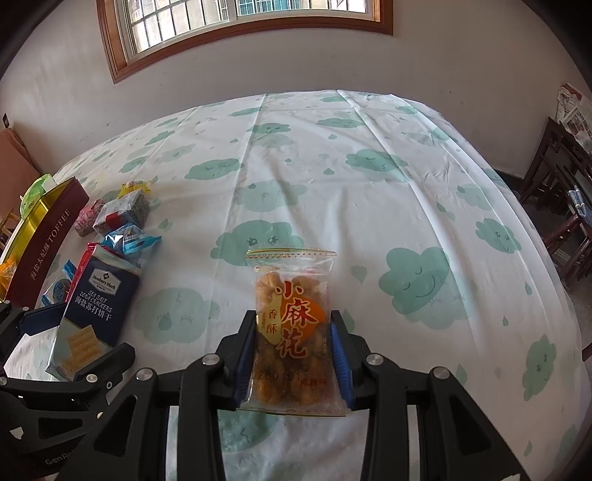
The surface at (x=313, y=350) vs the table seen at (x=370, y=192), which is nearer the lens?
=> surface at (x=313, y=350)
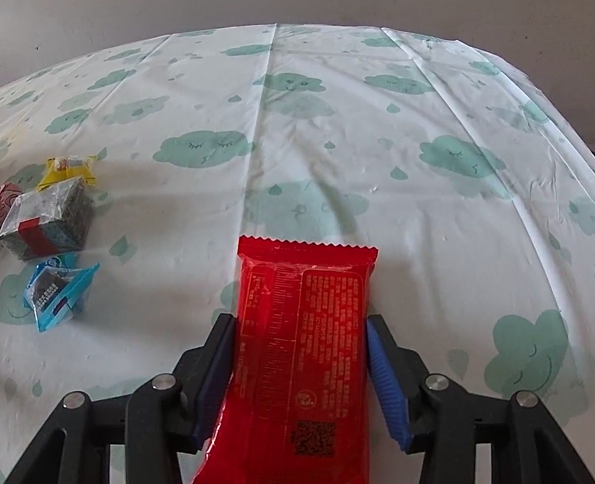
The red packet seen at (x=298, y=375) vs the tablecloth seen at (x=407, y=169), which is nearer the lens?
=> red packet
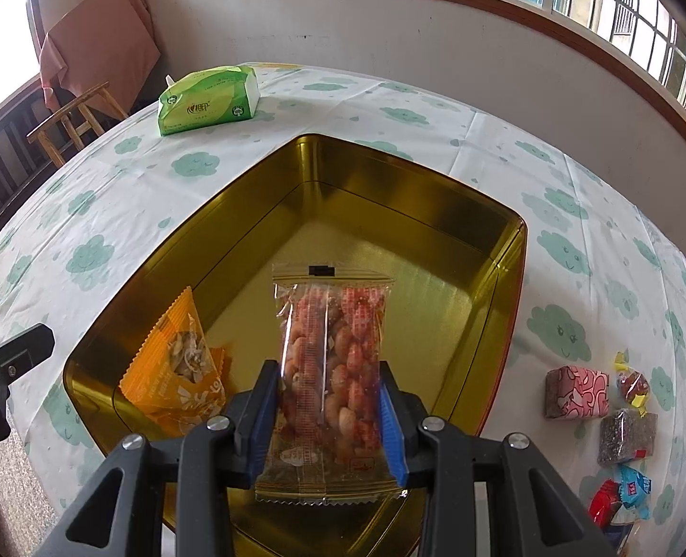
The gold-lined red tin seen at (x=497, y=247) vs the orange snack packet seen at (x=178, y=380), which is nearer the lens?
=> orange snack packet
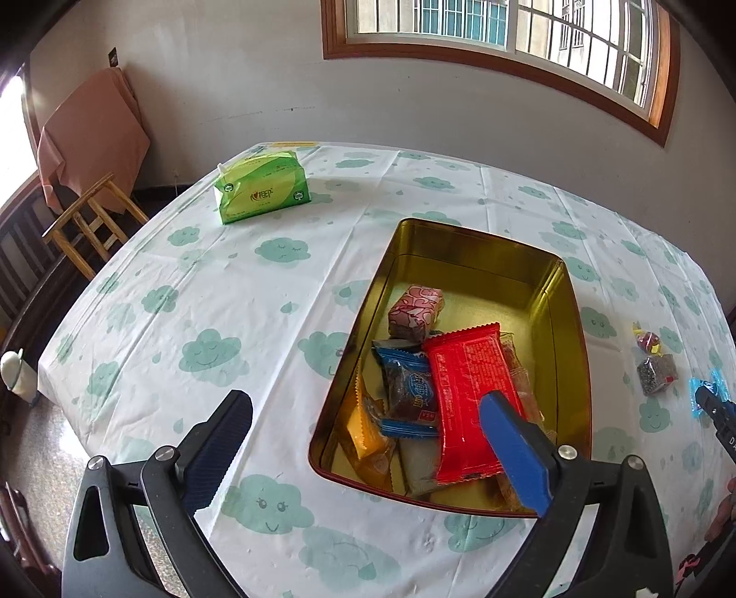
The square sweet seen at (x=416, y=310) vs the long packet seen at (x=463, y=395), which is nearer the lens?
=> long packet
